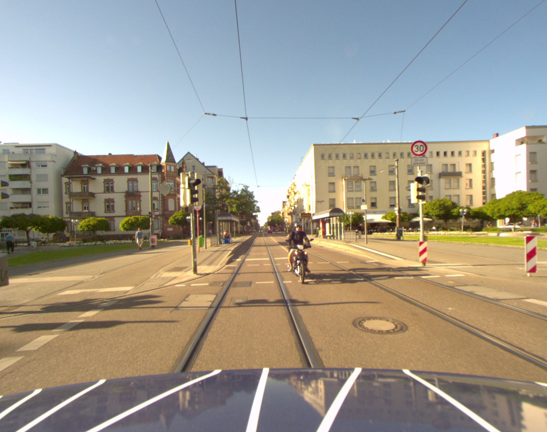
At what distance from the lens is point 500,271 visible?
9341 mm

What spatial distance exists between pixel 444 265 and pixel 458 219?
4958 centimetres

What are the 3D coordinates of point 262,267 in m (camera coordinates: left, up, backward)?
(0.51, -2.25, -11.75)

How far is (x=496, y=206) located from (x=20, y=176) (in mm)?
84844

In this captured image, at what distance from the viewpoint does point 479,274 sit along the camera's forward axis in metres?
8.88

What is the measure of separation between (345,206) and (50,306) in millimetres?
53908

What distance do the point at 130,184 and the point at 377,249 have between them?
53.8 m

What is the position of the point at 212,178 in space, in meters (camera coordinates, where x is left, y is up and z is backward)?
(16.65, 10.02, -73.88)

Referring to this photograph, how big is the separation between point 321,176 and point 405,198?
17969mm

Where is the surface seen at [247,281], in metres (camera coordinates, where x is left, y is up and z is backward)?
(0.85, -2.12, -8.65)

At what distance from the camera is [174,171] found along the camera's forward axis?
56.4 meters

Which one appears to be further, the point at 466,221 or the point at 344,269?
the point at 466,221

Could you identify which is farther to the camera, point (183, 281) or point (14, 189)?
point (14, 189)

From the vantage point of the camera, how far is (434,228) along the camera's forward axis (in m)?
48.8

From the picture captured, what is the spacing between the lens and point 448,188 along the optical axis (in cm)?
5651

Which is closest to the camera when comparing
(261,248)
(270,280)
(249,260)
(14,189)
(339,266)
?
(270,280)

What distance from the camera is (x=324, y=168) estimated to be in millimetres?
56591

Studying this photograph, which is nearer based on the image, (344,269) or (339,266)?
(344,269)

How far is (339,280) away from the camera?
335 inches

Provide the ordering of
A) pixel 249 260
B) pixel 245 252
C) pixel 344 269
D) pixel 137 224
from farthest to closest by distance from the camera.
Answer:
pixel 137 224
pixel 245 252
pixel 249 260
pixel 344 269

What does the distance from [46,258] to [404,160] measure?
59.4 m

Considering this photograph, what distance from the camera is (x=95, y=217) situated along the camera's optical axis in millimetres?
48870

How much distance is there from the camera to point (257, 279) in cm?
882
